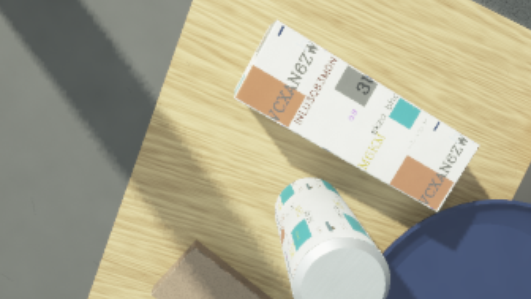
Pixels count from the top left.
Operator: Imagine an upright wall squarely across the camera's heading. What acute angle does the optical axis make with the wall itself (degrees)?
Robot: 12
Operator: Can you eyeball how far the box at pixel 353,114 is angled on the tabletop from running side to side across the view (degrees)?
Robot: 29
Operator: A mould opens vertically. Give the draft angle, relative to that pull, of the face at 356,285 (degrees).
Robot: 90
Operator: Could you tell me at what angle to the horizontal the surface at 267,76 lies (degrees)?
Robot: 0
